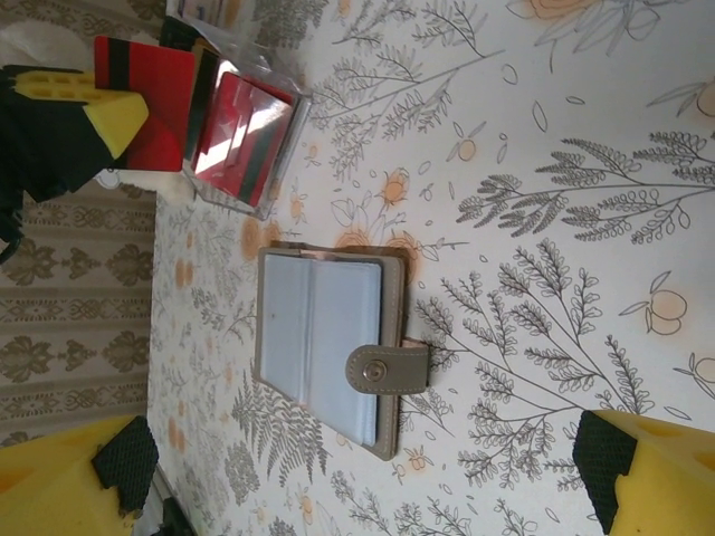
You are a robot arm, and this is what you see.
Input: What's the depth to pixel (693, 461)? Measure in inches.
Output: 2.7
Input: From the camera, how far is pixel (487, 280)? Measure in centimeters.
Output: 18.1
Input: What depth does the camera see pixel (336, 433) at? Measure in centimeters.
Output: 26.4
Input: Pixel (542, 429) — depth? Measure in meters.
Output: 0.160
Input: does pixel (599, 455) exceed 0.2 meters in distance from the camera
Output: Nope
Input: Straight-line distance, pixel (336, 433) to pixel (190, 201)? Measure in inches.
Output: 13.8
